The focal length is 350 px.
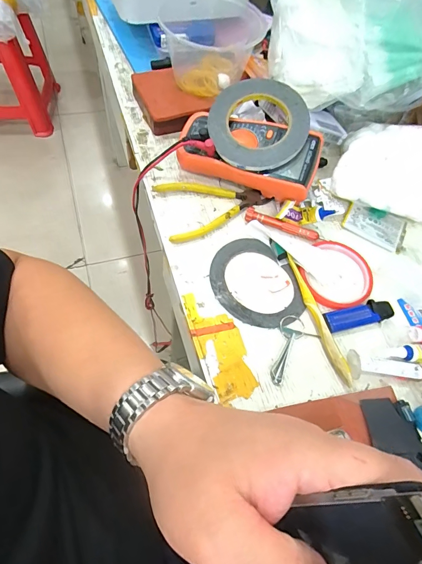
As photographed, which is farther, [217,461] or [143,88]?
[143,88]

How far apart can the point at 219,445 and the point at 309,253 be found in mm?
312

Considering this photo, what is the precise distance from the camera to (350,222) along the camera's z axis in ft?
1.540

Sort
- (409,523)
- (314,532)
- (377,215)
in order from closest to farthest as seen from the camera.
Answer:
(409,523) < (314,532) < (377,215)

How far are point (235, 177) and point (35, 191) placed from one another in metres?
1.324

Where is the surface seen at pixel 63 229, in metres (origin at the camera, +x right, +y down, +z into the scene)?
(-0.614, -0.215, 1.440)

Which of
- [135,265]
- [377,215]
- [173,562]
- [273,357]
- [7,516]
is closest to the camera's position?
[7,516]

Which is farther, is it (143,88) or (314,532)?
(143,88)

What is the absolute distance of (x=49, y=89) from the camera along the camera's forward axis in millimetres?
1797

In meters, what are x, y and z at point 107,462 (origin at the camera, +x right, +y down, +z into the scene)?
(-0.098, 0.171, 0.329)

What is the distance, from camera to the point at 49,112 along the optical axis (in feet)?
5.430

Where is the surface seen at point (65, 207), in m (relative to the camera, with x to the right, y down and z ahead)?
(-0.615, -0.316, 1.472)

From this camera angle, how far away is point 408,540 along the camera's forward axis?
14.0cm

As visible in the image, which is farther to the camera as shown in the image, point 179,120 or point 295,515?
point 179,120

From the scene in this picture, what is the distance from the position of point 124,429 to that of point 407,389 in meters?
0.317

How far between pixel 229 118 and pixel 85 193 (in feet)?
3.896

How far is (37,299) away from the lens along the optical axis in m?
0.290

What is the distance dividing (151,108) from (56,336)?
376 mm

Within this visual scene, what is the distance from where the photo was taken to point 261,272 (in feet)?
1.370

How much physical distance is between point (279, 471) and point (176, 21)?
2.232 ft

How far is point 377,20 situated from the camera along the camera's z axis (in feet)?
1.383

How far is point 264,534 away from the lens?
0.470 feet

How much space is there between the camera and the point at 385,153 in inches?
17.90
